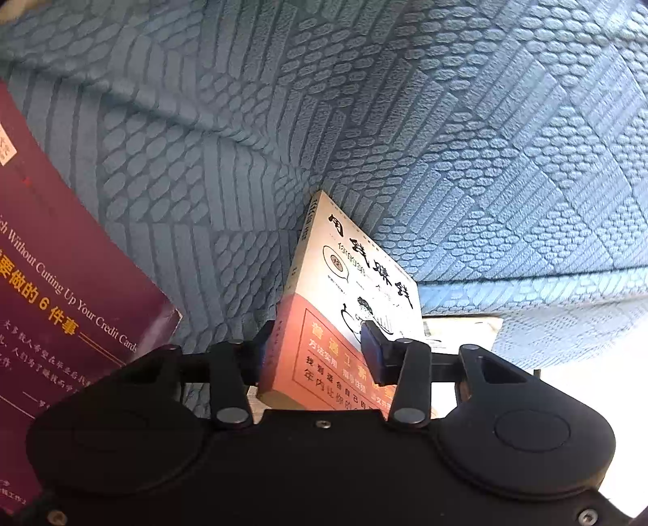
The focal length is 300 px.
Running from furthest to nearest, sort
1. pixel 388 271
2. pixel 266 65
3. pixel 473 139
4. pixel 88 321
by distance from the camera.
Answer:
pixel 388 271, pixel 473 139, pixel 266 65, pixel 88 321

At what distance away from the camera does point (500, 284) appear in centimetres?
28.8

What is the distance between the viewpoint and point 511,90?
152 mm

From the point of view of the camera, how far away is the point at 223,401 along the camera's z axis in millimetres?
65

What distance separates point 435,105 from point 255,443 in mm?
210

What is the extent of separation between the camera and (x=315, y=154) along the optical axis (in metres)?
0.214

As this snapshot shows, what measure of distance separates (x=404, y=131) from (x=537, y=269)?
0.209m

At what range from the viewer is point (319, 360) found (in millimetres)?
118

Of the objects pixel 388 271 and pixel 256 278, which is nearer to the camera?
pixel 256 278

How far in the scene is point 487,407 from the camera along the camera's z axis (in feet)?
0.192

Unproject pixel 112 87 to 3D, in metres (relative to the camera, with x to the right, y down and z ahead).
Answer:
(-0.079, -0.064, 0.081)

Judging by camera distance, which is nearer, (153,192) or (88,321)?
(88,321)

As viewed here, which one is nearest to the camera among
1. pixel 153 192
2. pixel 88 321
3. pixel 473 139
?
pixel 88 321

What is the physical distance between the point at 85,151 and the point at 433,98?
7.79 inches

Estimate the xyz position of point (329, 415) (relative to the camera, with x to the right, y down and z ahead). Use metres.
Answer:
(0.001, 0.036, 0.063)

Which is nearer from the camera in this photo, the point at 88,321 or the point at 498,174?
the point at 88,321

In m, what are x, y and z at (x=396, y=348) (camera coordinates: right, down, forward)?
(0.027, 0.034, 0.105)

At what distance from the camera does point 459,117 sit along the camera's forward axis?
18.2 centimetres

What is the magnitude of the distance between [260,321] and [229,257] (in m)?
0.046

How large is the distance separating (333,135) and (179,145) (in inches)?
4.84

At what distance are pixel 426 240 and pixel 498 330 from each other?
212 millimetres

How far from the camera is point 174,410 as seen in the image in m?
0.057

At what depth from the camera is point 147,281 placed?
0.102 m
